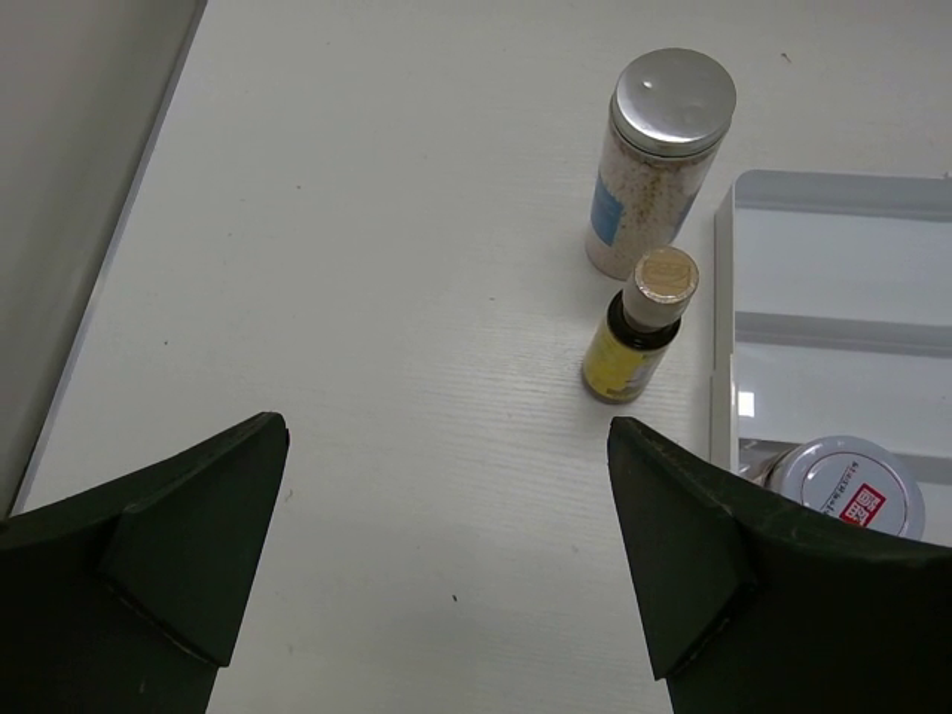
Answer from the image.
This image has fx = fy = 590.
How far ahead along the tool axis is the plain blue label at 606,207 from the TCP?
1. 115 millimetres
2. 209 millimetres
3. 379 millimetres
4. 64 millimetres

2. 209 millimetres

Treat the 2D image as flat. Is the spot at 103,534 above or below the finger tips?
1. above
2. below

2. below

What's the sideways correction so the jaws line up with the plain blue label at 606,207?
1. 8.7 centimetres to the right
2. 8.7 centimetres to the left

1. 8.7 centimetres to the right

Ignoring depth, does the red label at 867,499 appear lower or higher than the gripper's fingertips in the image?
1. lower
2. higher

1. lower

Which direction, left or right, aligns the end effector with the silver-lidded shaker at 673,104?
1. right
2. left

1. right

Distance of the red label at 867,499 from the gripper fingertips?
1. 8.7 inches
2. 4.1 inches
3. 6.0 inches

1. 8.7 inches

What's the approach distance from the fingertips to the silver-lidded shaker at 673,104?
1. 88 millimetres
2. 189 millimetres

2. 189 millimetres

